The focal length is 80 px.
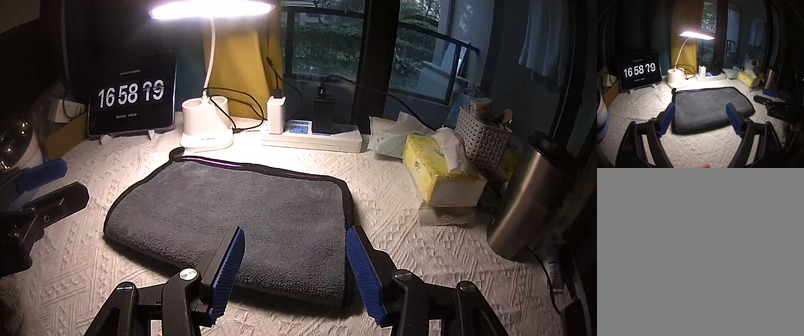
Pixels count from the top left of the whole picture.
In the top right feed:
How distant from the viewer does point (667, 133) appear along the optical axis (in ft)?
0.570

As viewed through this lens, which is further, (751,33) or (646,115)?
(751,33)

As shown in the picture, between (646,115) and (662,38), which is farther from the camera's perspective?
(662,38)

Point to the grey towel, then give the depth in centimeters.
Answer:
(710, 104), 28.2 centimeters

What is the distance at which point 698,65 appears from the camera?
1.607ft

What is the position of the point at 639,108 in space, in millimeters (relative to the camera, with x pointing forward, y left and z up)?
(224, 227, -95)

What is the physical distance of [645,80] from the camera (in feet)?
1.107

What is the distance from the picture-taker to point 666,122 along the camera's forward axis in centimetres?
8.0

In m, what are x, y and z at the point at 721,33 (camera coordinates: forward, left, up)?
(0.496, -0.167, 0.379)

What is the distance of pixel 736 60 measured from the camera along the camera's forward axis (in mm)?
2179

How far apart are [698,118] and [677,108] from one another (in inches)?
3.04

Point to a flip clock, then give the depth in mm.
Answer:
(640, 71), 320 mm

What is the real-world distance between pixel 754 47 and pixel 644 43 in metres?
2.149

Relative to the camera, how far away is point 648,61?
34.5 cm

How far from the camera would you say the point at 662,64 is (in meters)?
0.424

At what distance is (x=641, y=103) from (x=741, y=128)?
1.095ft

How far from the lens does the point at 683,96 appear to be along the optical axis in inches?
12.04

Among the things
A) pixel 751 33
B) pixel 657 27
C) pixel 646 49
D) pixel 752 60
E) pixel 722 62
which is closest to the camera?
pixel 657 27

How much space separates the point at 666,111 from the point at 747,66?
0.614m
